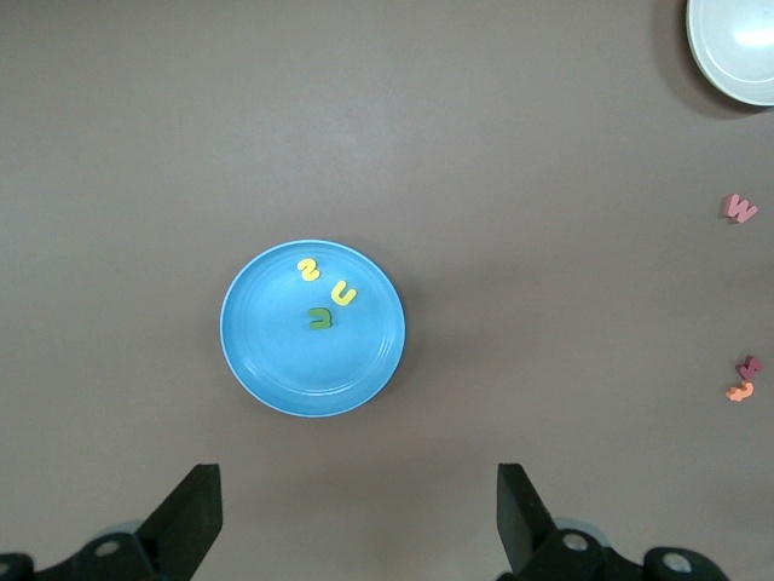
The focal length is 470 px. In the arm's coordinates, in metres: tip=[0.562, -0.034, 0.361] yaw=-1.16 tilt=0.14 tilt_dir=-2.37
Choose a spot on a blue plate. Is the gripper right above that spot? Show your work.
Blue plate: at (272, 351)
Spot straight below the gripper: (364, 283)
Gap right in the image ≈ -0.106 m
Gap up in the image ≈ -0.075 m
Image right, in the arm's axes = (cos(yaw), sin(yaw)) = (cos(-1.16), sin(-1.16)) = (0.399, -0.917)
Image up, in the arm's axes = (-sin(yaw), cos(yaw)) = (0.917, 0.399)
Move = gap right × image right + gap up × image up = -0.106 × (0.399, -0.917) + (-0.075) × (0.917, 0.399) = (-0.111, 0.067) m
Target = tip + move = (0.562, -0.034) + (-0.111, 0.067) = (0.451, 0.033) m
Length of the move = √((-0.111)² + 0.067²) = 0.130 m
Lined up (within 0.02 m)? 0.130 ≥ 0.02, so no
